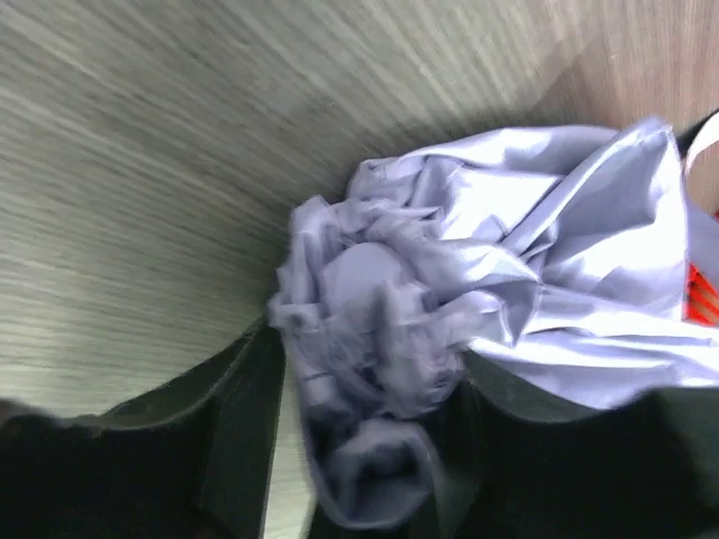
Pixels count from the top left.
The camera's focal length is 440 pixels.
I want to know the distance between the gripper fingertips and the cloth at (530,247).
(A) 43 mm (B) 68 mm
B
